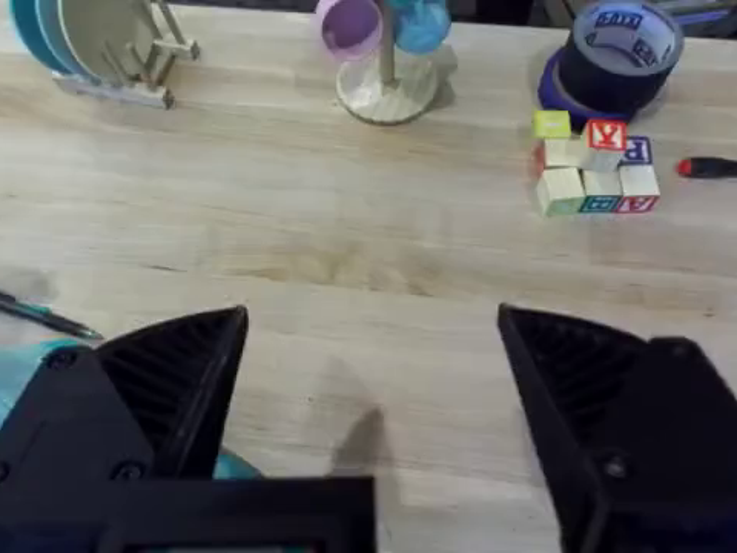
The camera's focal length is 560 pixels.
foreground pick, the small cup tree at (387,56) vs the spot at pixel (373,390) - The spot at pixel (373,390).
